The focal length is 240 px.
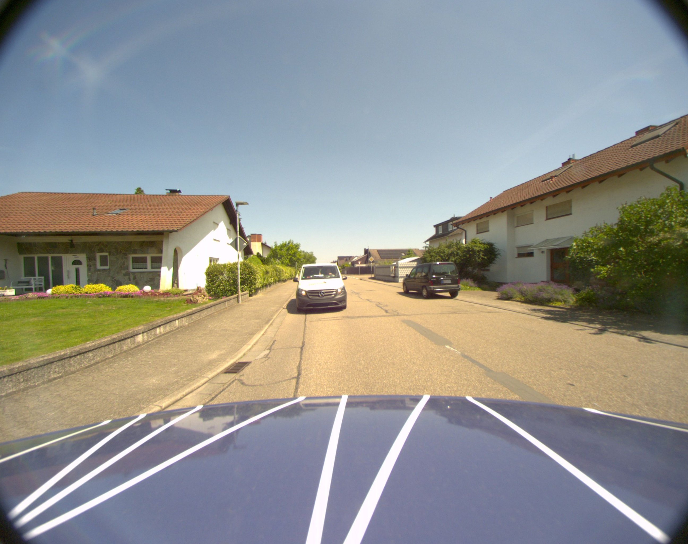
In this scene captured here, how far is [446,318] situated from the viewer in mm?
8118

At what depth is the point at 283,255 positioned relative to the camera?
40.2m

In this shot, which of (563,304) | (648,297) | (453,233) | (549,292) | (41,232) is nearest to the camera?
(648,297)

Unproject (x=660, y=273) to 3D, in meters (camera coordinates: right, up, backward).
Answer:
(7.47, 0.02, -5.72)

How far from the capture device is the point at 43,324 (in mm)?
7483

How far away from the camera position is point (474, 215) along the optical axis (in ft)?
66.3

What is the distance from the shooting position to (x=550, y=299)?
8.86 metres

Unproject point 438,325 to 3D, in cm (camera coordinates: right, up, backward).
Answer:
(269, -147, -699)

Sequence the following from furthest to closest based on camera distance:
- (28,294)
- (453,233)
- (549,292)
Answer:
(453,233) → (28,294) → (549,292)

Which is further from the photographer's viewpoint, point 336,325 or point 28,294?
point 28,294

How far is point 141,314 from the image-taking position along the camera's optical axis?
364 inches

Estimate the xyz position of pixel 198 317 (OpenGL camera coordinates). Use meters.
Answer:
(-4.58, -1.32, -7.55)

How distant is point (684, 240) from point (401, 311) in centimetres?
680

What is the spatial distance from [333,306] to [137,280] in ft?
41.5

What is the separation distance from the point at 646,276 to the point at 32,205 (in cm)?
2980

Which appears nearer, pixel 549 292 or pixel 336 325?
pixel 336 325

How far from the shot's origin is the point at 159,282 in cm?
1396

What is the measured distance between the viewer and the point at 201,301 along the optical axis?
11.1 m

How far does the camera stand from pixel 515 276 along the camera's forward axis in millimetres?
16947

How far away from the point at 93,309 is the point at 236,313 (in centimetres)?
555

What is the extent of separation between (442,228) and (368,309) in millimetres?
30725

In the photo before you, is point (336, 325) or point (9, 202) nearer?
point (336, 325)

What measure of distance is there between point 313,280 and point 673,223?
9740mm
